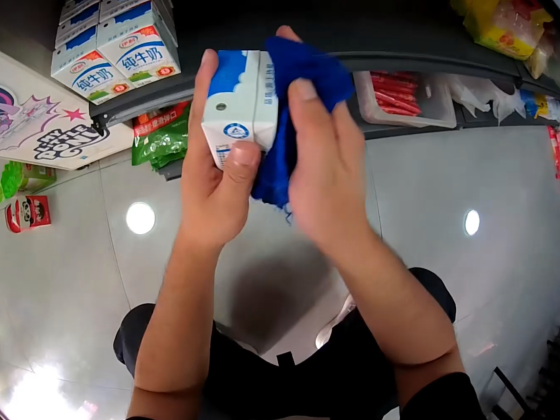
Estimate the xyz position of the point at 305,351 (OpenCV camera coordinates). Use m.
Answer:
(0.089, 0.434, 0.706)

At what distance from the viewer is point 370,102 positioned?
48.1cm

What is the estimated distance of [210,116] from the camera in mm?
129

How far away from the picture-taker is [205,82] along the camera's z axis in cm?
13.7

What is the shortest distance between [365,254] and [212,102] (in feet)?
0.462

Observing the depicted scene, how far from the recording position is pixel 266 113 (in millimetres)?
133

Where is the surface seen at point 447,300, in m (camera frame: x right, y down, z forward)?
(0.282, 0.145, 0.341)

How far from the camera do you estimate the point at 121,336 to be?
0.303 m

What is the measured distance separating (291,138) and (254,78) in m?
0.044

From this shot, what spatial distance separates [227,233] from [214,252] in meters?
0.047

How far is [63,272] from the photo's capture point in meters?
0.620

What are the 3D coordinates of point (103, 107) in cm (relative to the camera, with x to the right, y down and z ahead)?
(-23.8, -14.6, 27.3)

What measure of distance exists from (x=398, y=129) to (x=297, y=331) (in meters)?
0.618

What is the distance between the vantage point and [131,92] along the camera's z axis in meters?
0.278

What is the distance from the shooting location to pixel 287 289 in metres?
0.710

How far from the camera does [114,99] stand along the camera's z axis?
0.902 feet
